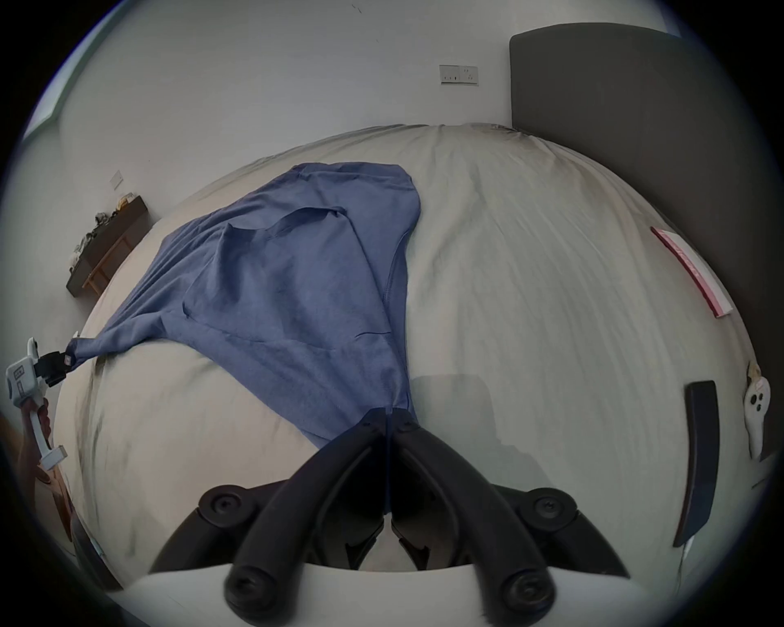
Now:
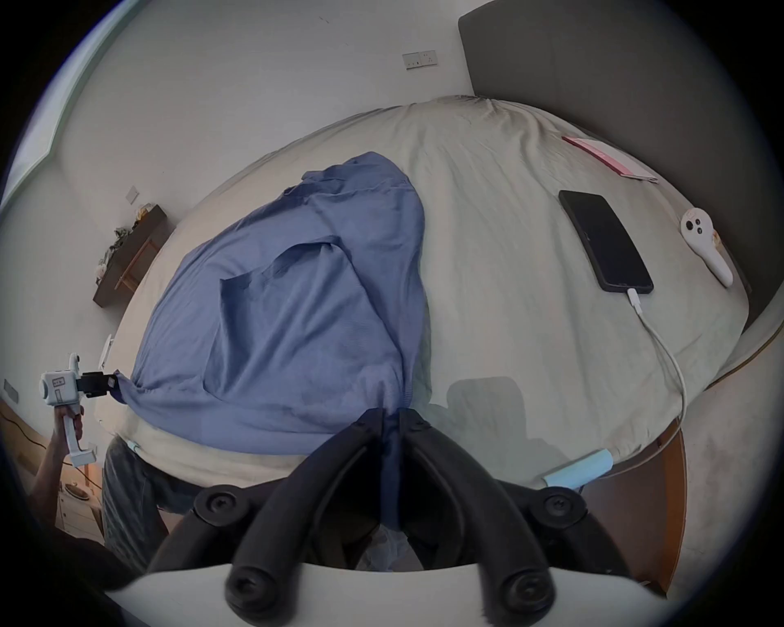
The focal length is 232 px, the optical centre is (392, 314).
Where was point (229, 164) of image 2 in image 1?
[218, 163]
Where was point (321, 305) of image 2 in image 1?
moved
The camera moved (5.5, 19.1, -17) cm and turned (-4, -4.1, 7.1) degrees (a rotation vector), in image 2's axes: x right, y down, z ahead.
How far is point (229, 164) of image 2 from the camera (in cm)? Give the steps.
Same point in image 1: (218, 163)
Lens distortion: too large to triangulate
Estimated depth ≈ 101.6 cm
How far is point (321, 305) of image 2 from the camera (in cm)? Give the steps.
Same point in image 1: it moved, so can't triangulate
Estimated depth ≈ 21.1 cm
